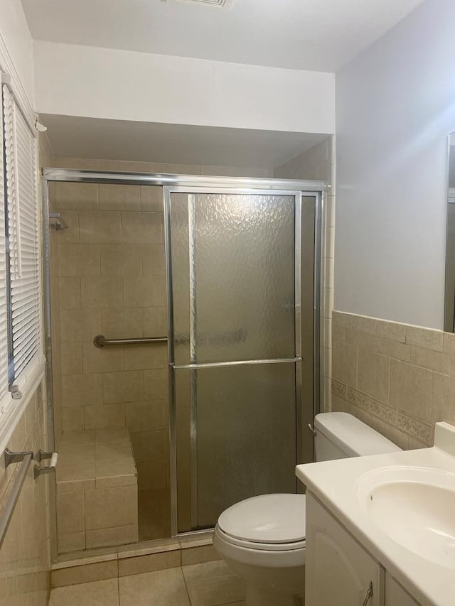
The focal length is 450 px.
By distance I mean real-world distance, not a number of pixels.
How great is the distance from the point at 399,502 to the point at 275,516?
640 mm

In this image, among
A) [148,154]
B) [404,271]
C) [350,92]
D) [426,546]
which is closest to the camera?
[426,546]

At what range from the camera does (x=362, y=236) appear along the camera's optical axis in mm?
2078

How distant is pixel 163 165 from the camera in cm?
301

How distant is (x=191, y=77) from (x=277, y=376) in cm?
151

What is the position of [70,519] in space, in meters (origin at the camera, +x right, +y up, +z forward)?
(-0.77, -1.06, 2.22)

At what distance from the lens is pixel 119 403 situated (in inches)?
121

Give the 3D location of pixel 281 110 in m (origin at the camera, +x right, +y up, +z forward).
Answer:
(0.27, 0.95, 2.24)

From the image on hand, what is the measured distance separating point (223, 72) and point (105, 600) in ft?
8.16

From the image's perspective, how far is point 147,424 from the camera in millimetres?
3158

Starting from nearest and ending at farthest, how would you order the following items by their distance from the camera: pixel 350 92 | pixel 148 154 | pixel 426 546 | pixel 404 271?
pixel 426 546 < pixel 404 271 < pixel 350 92 < pixel 148 154

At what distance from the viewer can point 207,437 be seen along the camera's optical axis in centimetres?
225

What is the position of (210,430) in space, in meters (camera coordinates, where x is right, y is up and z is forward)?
(-0.09, -0.64, 2.25)

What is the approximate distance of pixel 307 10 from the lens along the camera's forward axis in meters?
1.70

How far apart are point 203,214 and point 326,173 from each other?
2.37 feet

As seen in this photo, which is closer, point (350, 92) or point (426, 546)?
point (426, 546)

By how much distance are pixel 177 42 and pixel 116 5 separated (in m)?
0.34

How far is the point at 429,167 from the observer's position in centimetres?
163

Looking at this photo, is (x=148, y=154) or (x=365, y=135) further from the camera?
(x=148, y=154)

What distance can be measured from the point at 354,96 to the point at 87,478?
2253 mm

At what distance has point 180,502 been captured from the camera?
7.41 feet

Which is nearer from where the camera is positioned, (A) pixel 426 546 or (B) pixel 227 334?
(A) pixel 426 546

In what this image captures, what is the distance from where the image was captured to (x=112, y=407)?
10.1 feet
